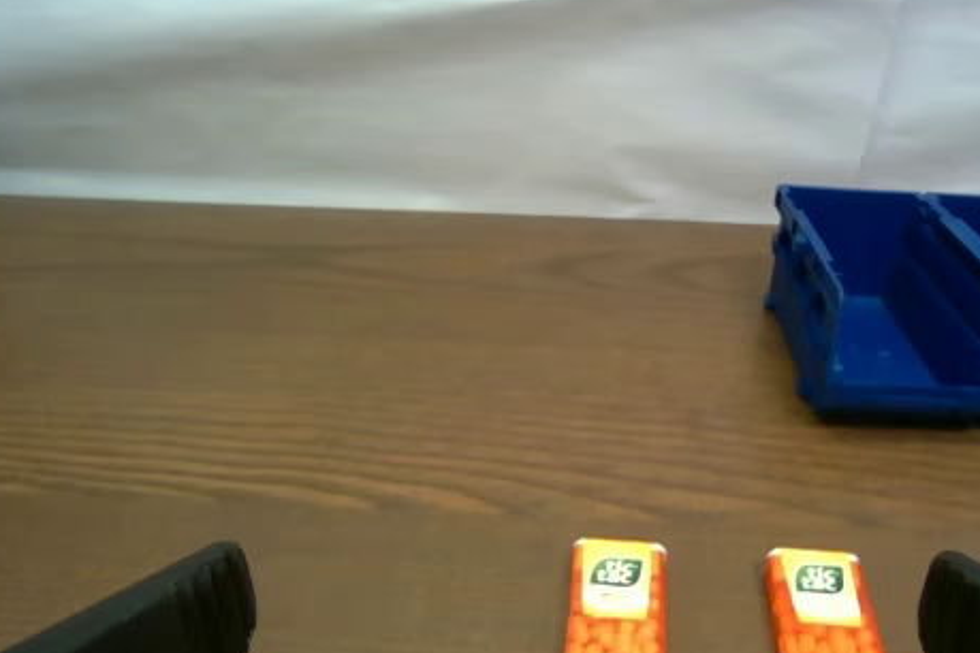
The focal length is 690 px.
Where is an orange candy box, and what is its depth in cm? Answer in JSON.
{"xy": [618, 643], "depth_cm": 25.4}
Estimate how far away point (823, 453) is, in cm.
35.9
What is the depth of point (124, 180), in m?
0.60
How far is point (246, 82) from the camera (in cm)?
54.7
